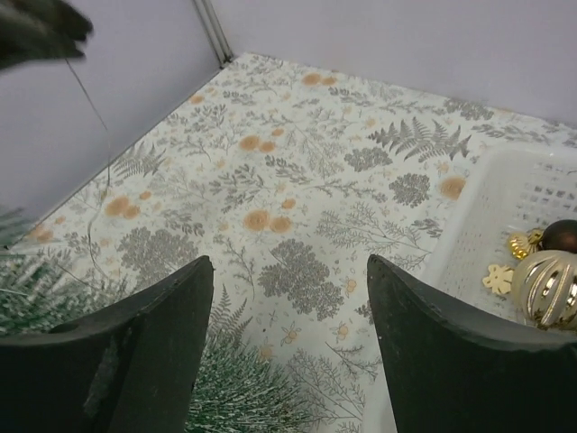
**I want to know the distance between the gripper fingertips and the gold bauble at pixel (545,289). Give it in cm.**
29.1

